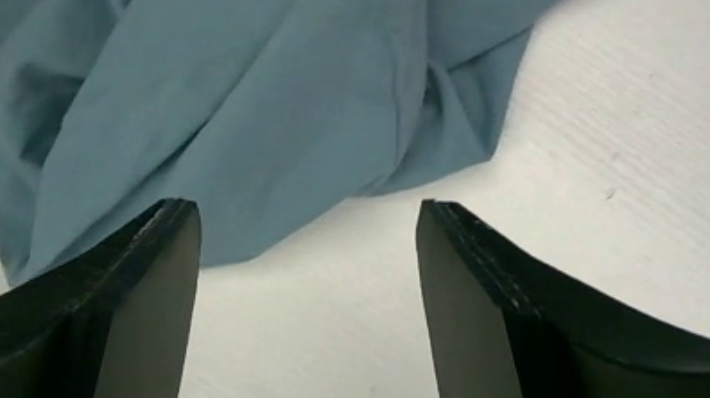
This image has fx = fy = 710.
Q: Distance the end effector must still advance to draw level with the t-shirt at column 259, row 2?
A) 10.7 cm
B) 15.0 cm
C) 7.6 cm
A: A
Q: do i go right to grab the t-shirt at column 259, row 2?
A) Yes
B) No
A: B
